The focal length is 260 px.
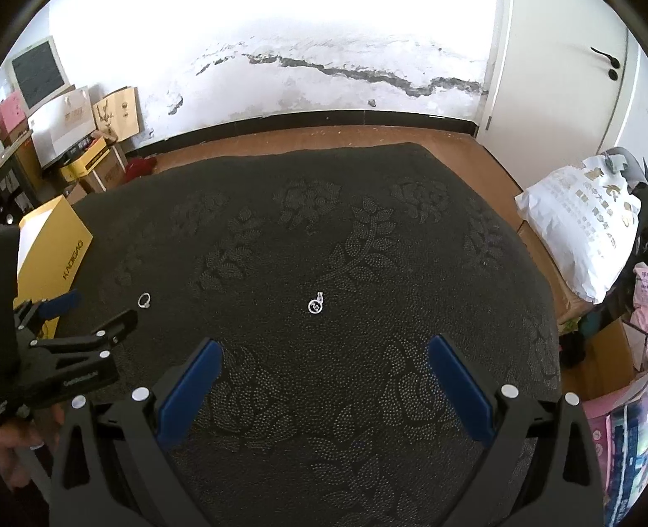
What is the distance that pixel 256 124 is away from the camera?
1.386 meters

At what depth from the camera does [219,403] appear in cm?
18.7

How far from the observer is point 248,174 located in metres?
0.379

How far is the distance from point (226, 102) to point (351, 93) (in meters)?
0.755

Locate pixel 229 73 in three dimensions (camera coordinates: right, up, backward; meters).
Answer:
(-0.543, 1.089, -1.096)

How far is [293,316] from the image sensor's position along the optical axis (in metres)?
0.237

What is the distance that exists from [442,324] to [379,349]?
6.9 cm

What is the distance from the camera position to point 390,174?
0.369 m

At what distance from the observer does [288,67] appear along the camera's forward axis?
1.120 metres

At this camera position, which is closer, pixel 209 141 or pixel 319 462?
pixel 319 462

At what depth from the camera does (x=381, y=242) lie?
0.287m

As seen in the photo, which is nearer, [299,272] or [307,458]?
[307,458]

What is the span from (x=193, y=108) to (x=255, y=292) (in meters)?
1.579

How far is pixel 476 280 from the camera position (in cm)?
25.2

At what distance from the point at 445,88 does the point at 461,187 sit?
1415mm

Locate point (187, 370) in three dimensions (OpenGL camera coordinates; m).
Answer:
(-0.051, -0.040, -0.080)

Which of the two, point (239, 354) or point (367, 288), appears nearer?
point (239, 354)

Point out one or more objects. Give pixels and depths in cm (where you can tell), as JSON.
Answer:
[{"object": "wooden floor", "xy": [471, 156], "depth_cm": 127.0}, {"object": "pendant", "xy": [316, 305], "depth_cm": 24.3}, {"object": "ring", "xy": [144, 300]}, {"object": "white sack", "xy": [583, 227]}]
